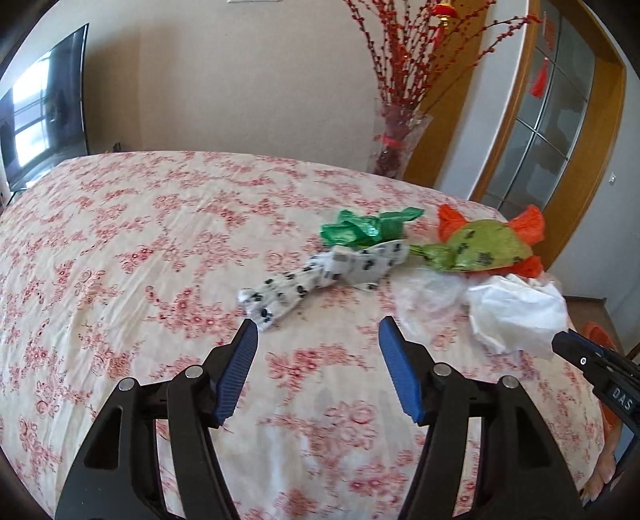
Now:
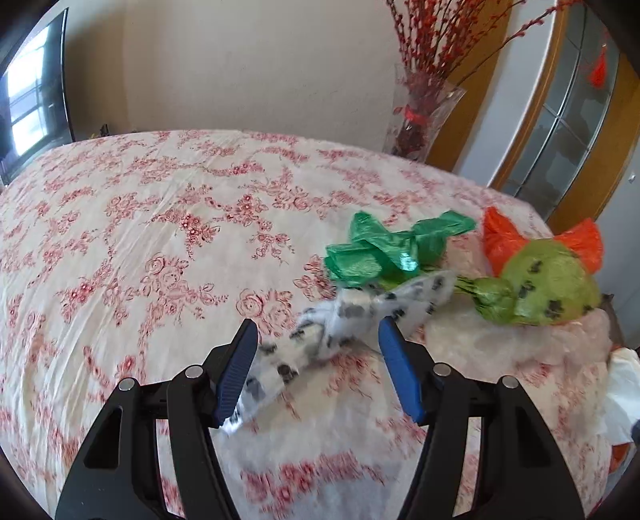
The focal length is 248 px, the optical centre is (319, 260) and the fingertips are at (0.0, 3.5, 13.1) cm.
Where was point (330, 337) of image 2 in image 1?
[326, 272]
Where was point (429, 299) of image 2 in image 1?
[391, 257]
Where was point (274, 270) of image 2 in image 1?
[287, 241]
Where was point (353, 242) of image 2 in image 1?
[339, 222]
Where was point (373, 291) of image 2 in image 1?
[353, 248]
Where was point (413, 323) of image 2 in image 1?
[380, 271]
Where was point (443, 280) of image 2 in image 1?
[400, 246]
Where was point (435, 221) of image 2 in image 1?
[397, 213]
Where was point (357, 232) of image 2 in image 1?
[342, 220]
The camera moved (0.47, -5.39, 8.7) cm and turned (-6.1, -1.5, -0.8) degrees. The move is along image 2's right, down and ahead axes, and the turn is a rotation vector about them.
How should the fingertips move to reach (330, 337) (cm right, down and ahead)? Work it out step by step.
Same point in image 1: (326, 272)
Lens distortion: small
Corrected for the turn = (326, 272) rotated by (6.1, 1.5, 0.8) degrees = (333, 246)
Shift in y = 246 - 337 = -91 px
Pixels from centre = 246 - 260 = -14 px
Depth = (focal length · move down - pixels from centre · move ahead) / shift = (248 · (-5.39) - (-14) · 8.7) / (-91) = (-1336.72 - (-121.8)) / (-91) = -1214.92 / (-91) = 13.4 cm
Right of the camera = (x - centre x) · depth / focal length = (330 - 319) · 13.4 / 248 = 0.6 cm
Down from the camera = (y - centre y) · depth / focal length = (337 - 260) · 13.4 / 248 = 4.2 cm
Offset = (right, down, depth) - fingertips = (0.6, 4.2, 13.4) - (0.0, 3.5, 13.1) = (0.6, 0.7, 0.3) cm
Would closing now pinch that exact spot? yes
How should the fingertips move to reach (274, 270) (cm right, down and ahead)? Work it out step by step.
Same point in image 1: (287, 241)
Lens distortion: small
Corrected for the turn = (287, 241) rotated by (6.1, 1.5, 0.8) degrees = (294, 214)
Shift in y = 214 - 270 = -56 px
Pixels from centre = 214 - 260 = -46 px
Depth = (focal length · move down - pixels from centre · move ahead) / shift = (248 · (-5.39) - (-46) · 8.7) / (-56) = (-1336.72 - (-400.2)) / (-56) = -936.52 / (-56) = 16.7 cm
Right of the camera = (x - centre x) · depth / focal length = (274 - 319) · 16.7 / 248 = -3.0 cm
Down from the camera = (y - centre y) · depth / focal length = (270 - 260) · 16.7 / 248 = 0.7 cm
Offset = (right, down, depth) - fingertips = (-3.0, 0.7, 16.7) - (0.0, 3.5, 13.1) = (-3.0, -2.8, 3.6) cm
Would closing now pinch that exact spot? no
